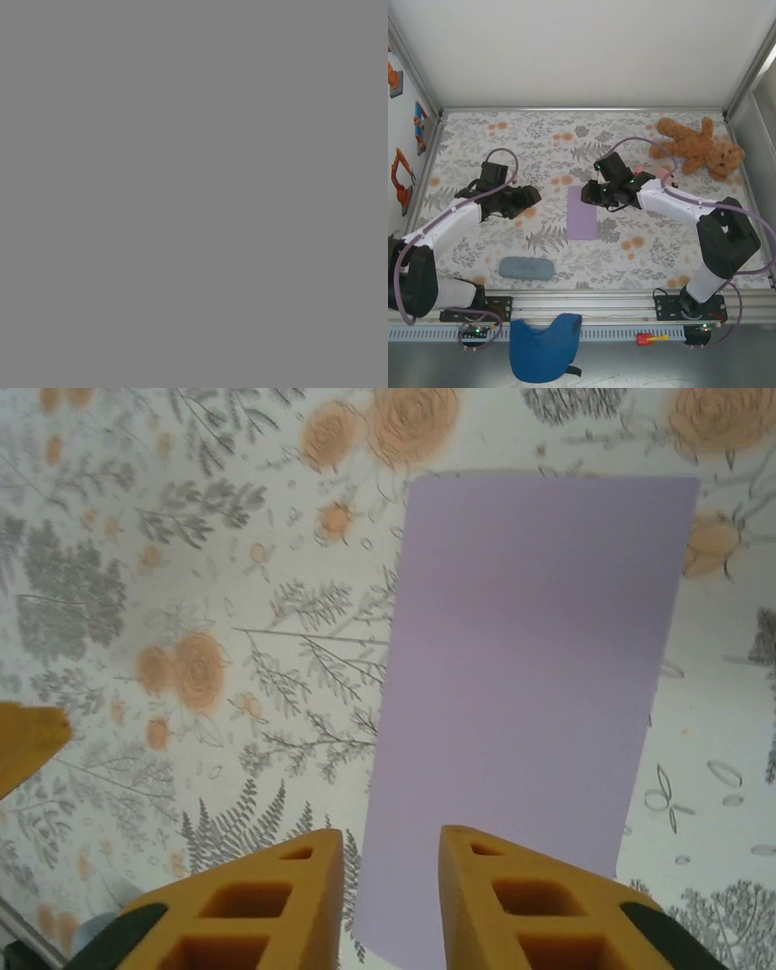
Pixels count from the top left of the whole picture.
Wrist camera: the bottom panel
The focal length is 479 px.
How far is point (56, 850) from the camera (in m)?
0.372
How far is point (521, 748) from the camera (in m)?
0.174
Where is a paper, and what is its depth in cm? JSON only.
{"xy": [533, 667], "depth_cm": 17.0}
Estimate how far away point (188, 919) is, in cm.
6.1
